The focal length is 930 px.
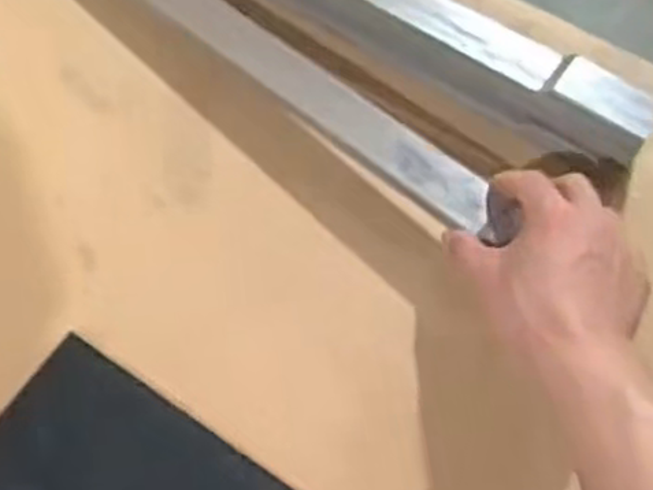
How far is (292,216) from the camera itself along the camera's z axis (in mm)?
679

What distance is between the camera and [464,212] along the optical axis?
0.63m

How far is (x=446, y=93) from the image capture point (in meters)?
0.71

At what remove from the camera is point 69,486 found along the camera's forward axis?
1.819 ft

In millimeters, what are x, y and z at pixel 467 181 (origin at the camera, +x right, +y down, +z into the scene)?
(92, -43, 635)

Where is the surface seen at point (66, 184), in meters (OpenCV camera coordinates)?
(-0.191, -0.045, 0.659)

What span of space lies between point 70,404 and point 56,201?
156mm

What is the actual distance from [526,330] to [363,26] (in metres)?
0.29

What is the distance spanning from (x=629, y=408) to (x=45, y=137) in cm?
43.4

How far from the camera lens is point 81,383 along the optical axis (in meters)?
0.59

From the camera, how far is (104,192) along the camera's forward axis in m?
0.67

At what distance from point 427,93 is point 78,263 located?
0.963ft

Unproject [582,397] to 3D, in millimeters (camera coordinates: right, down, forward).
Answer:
(126, 76, 485)

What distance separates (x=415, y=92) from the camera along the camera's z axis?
2.370ft

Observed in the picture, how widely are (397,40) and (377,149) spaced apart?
102 millimetres

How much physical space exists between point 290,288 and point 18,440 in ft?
0.70

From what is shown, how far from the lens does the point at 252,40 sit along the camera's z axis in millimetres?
710

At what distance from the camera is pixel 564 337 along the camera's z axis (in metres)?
0.52
